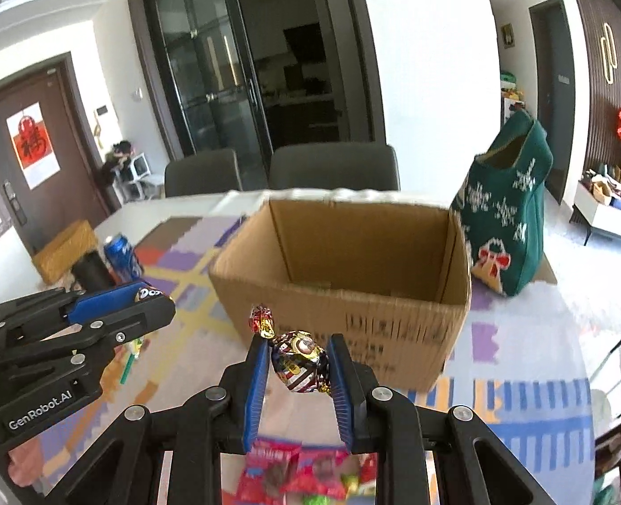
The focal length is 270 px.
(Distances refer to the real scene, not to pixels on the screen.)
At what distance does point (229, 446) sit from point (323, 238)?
0.993 feet

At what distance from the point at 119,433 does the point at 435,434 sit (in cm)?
8.7

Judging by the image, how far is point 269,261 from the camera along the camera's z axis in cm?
36.1

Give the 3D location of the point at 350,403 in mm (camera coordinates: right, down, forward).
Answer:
(12, 44, 71)

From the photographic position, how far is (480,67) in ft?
2.802

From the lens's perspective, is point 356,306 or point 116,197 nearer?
point 356,306

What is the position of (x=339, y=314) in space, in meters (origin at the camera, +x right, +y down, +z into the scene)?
(0.023, 0.048, 0.208)

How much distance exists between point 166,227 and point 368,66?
1.105 meters

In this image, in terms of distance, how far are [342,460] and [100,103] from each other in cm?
260.9

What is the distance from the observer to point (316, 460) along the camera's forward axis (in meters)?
0.198

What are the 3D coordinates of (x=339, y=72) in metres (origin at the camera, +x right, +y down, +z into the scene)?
(0.174, -1.018, 1.307)

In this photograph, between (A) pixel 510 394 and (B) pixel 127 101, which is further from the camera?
(B) pixel 127 101

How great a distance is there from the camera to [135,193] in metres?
1.878

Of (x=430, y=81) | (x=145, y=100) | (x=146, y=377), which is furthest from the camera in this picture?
(x=145, y=100)

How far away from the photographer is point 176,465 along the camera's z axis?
42mm

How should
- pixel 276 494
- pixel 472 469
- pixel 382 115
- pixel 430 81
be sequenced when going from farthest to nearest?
pixel 382 115, pixel 430 81, pixel 276 494, pixel 472 469

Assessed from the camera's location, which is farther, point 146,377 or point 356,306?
point 146,377

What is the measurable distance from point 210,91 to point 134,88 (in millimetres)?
681

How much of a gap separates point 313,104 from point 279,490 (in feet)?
9.592

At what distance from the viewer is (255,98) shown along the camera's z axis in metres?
1.419

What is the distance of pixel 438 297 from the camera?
1.070 feet

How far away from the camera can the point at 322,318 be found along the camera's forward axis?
0.719 ft

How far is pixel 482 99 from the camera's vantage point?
947 mm
